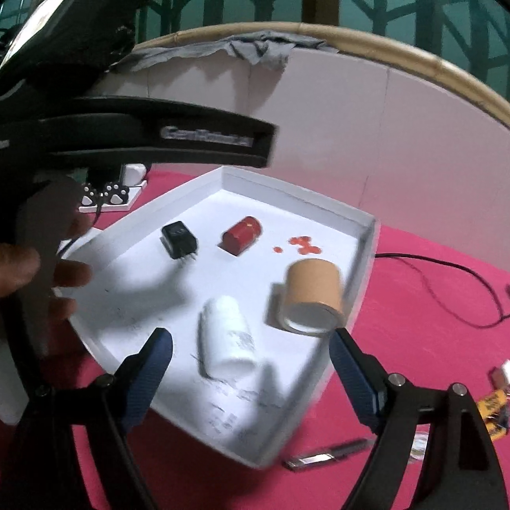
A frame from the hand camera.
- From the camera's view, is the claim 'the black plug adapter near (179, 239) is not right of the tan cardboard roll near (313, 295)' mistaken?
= no
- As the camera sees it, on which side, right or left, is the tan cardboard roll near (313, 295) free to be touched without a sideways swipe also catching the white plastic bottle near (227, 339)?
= right
